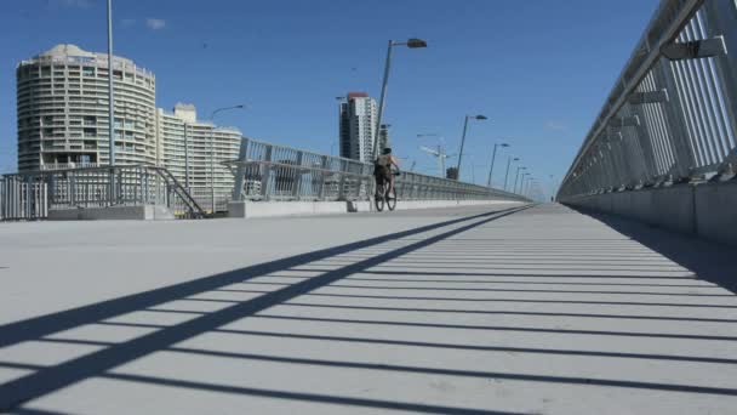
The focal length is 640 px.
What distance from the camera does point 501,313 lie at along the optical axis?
326 centimetres

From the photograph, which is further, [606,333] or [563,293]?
[563,293]

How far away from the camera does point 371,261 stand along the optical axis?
5.68m

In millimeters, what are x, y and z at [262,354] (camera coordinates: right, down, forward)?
(-410, 570, 2484)

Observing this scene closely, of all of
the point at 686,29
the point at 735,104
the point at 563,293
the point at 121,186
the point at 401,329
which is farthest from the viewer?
the point at 121,186

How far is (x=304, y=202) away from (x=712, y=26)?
55.4 feet

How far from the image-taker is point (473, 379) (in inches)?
85.4

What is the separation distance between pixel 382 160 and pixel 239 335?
19415 mm

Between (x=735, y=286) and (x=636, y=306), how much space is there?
3.10ft

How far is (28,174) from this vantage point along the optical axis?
65.4ft

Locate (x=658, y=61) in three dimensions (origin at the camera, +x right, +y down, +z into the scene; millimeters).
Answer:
(3806, -1915, 8422)

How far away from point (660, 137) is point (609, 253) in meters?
4.48

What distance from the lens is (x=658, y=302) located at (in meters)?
3.51

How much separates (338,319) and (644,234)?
6249mm

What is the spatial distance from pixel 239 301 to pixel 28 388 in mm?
1593

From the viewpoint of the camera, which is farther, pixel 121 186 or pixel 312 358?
pixel 121 186

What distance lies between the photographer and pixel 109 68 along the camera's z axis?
2180cm

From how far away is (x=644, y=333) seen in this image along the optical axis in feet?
9.20

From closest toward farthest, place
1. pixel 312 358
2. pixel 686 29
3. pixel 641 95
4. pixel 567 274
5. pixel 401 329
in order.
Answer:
pixel 312 358 < pixel 401 329 < pixel 567 274 < pixel 686 29 < pixel 641 95

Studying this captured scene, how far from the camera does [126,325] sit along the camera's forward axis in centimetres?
302

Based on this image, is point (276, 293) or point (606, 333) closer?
point (606, 333)

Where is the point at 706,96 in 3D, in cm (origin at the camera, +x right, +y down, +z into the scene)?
(362, -119, 688)

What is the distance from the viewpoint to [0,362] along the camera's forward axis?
7.95 ft
